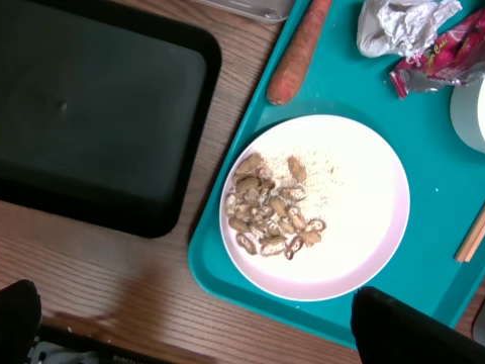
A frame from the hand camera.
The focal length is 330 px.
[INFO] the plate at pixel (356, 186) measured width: 7.4 inches
